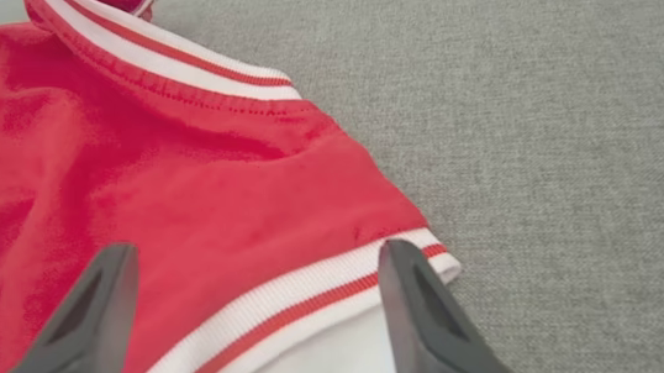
Between the point at [47, 103] and the point at [367, 353], the more distant from the lens is the point at [47, 103].
The estimated distance from the point at [496, 103] to the point at [96, 5] is 13.4 cm.
The estimated depth of the point at [496, 103] from the camera is 19.1 cm.
The camera is separated from the point at [435, 172] by 17.4 cm.
The camera is separated from the point at [96, 5] by 19.8 cm.
From where the picture was taken, the point at [311, 355] is about 13.5 cm away.
